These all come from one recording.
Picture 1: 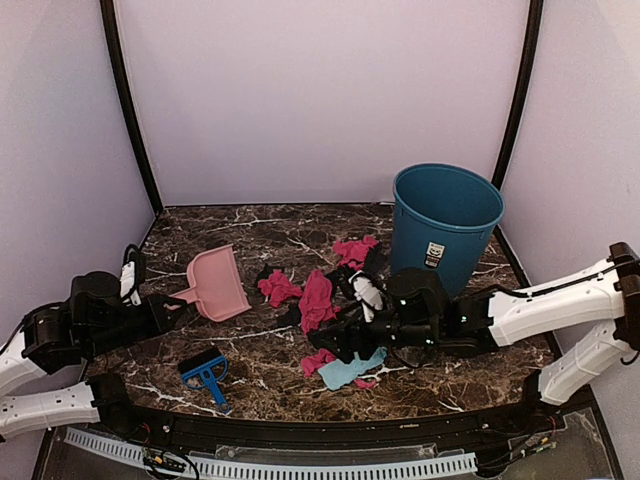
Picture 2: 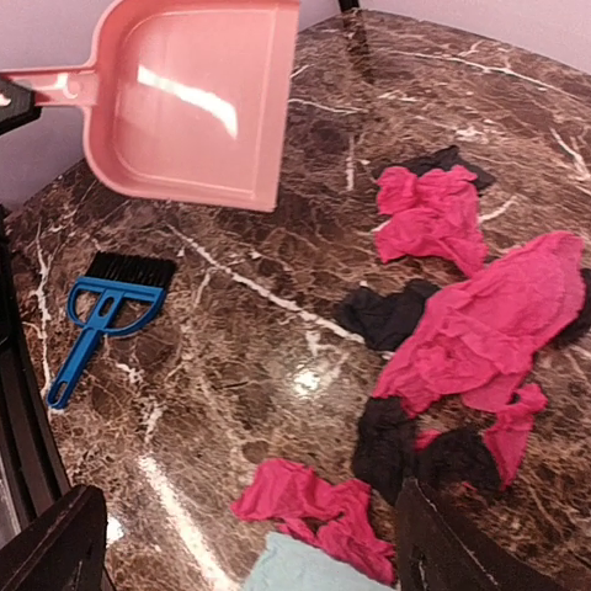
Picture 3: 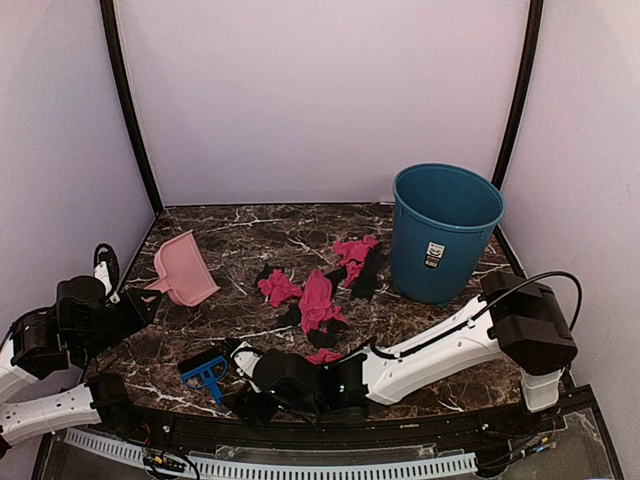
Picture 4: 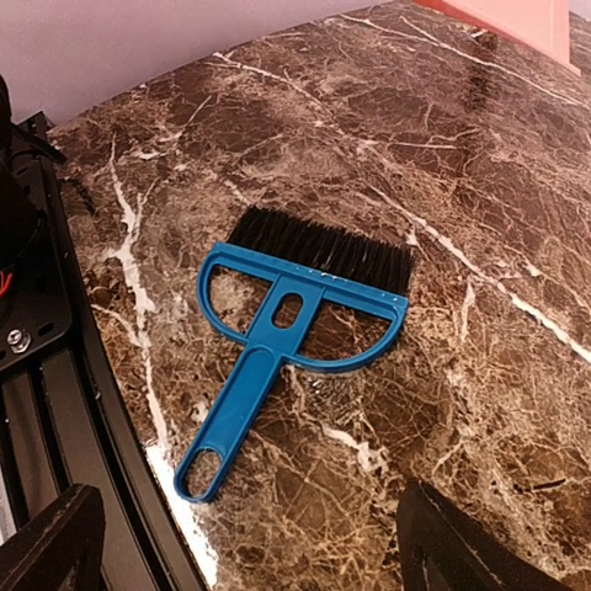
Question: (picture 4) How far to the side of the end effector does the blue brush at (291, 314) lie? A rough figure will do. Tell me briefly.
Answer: Approximately 2 cm right.

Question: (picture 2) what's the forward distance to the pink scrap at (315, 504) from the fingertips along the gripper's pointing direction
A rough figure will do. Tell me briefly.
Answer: 8 cm in the pointing direction.

